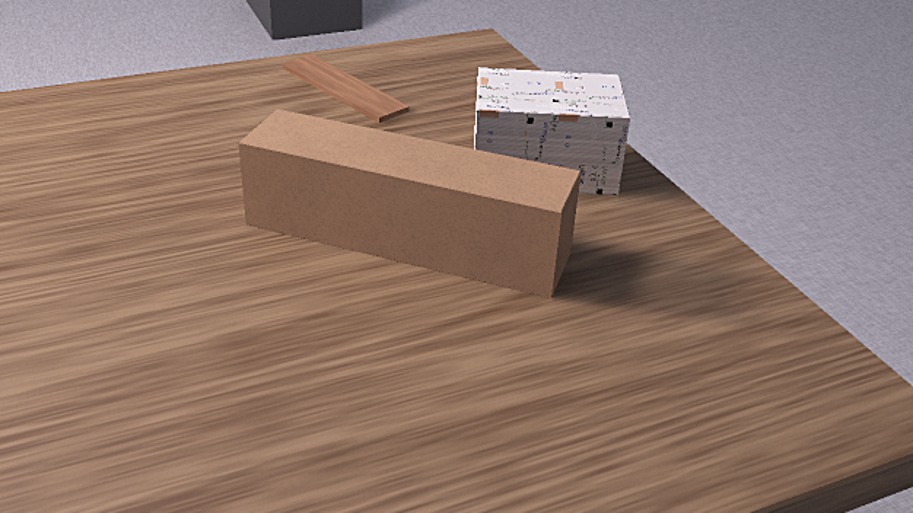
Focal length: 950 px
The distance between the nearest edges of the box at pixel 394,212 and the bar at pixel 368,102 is 0.124 meters.
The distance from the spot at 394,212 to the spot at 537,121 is 0.137 meters.
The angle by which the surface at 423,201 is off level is 90 degrees.
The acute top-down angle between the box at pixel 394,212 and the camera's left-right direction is 19 degrees.
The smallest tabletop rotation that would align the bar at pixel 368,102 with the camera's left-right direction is 47 degrees.
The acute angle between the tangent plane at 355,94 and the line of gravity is 89 degrees.
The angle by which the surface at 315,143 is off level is 0 degrees.
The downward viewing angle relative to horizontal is 36 degrees.
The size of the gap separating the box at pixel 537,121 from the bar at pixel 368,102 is 0.074 meters.
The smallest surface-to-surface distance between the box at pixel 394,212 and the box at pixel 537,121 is 0.056 meters.
